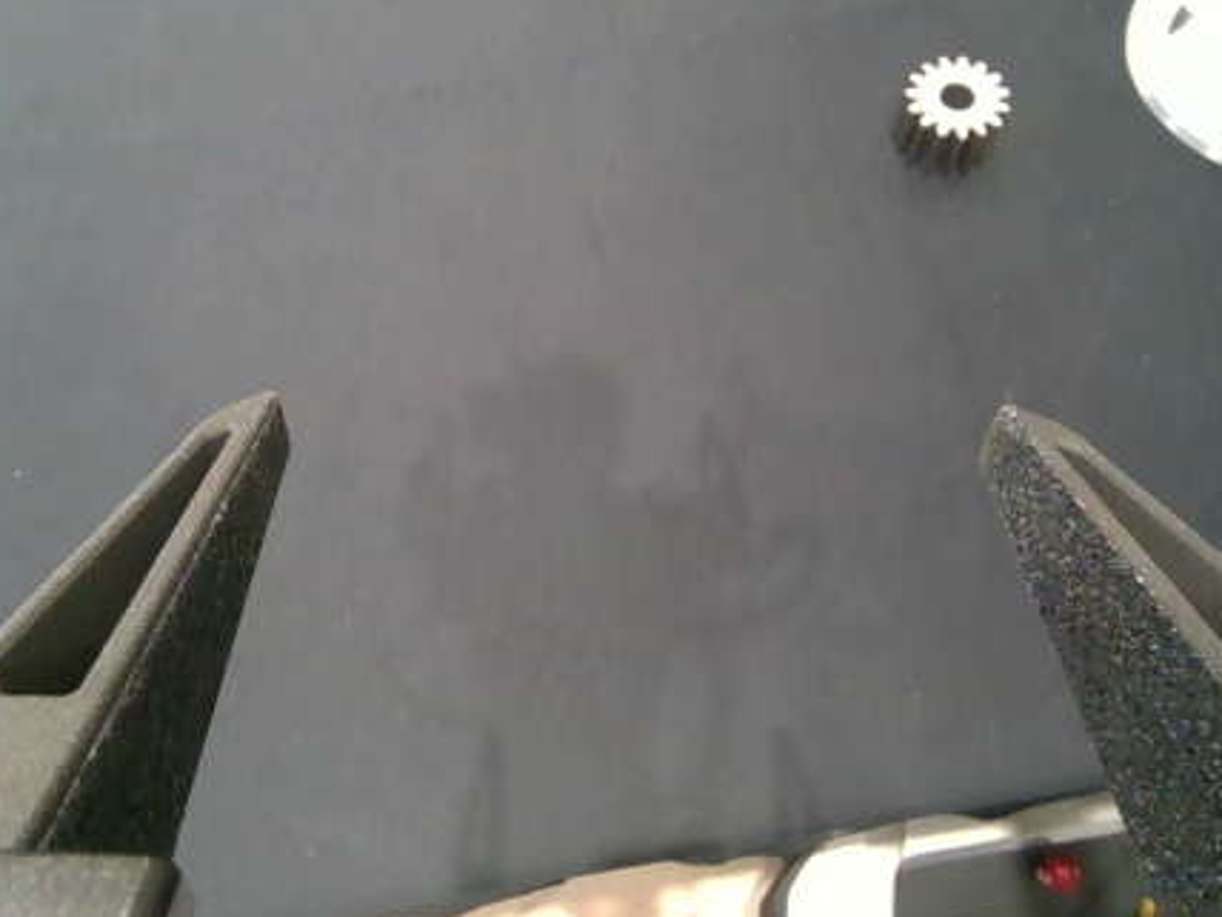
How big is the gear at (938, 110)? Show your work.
Physical size ≈ 4.0 cm
Edge pixels: (906, 98), (997, 132)
Apparent size = sqrt((997 - 906)^2 + (132 - 98)^2) = 97 px
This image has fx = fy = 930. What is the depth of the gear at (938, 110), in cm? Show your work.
Distance = focal length * physical size / apparent size = 930 * 4.0 / 97 = 38.4 cm
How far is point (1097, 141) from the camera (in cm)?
40.5
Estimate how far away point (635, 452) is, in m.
0.37
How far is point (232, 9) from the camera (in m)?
0.47
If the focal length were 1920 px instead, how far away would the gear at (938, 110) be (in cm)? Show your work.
Distance = focal length * physical size / apparent size = 1920 * 4.0 / 97 = 79.2 cm
